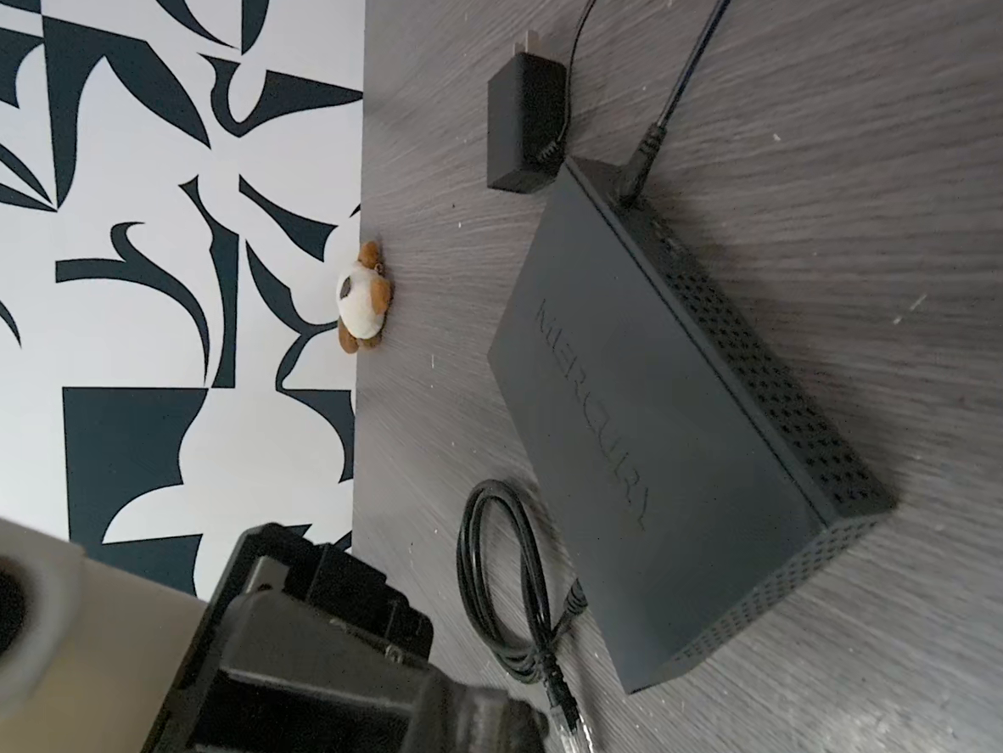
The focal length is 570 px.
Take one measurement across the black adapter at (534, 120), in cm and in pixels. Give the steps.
Real span ~ 3.9 cm
Edge pixels: (487, 119), (564, 122)
Span in pixels = sqrt((564 - 487)**2 + (122 - 119)**2) = 77 px
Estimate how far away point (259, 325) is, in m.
0.673
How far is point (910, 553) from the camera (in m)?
0.140
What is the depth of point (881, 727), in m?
0.146
